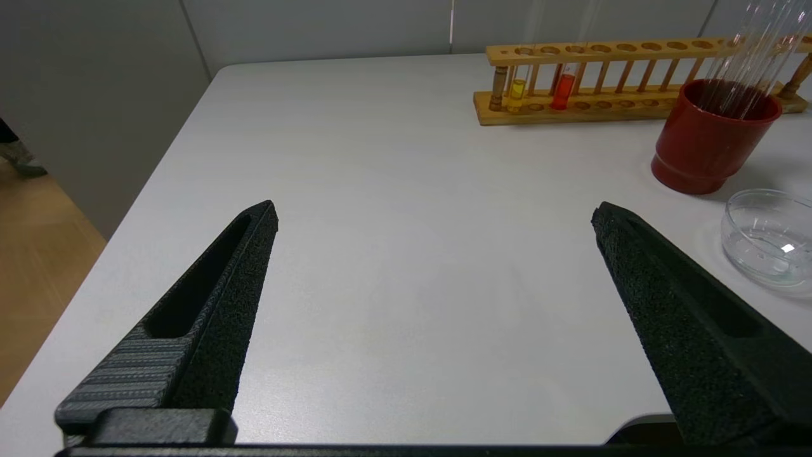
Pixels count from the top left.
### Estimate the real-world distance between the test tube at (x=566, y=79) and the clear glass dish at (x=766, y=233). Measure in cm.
approx. 26.0 cm

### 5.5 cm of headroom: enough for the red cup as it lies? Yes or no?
no

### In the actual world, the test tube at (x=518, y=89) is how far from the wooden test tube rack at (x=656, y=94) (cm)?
approx. 17.5 cm

